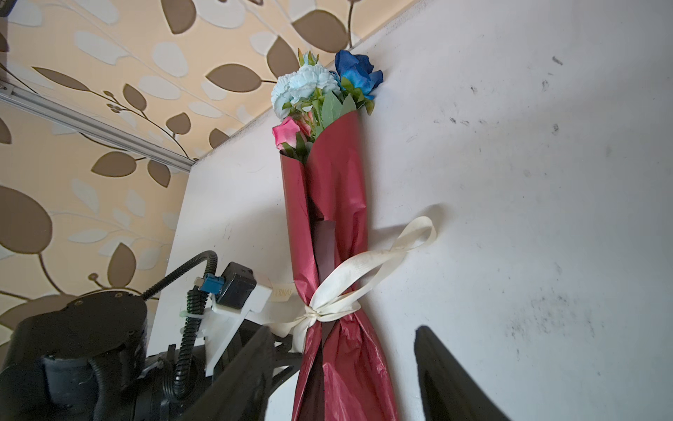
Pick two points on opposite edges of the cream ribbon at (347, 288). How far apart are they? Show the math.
True span ≈ 20.5 cm
Edges: (293, 335), (429, 218)
Apparent span = √((429 − 293)² + (335 − 218)²) = 179 px
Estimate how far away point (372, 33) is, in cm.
41.9
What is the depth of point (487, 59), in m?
0.262
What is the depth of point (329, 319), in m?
0.259
